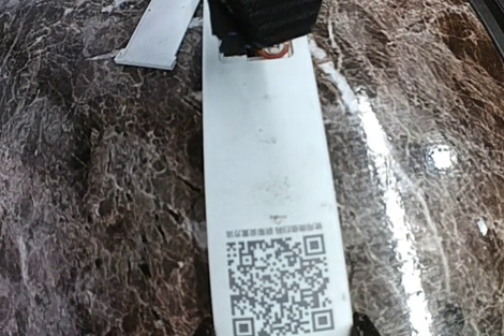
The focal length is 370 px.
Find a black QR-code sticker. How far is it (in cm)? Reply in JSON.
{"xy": [278, 275], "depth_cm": 8.8}
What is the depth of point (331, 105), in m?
0.132
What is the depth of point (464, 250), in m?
0.108
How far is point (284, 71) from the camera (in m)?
0.112
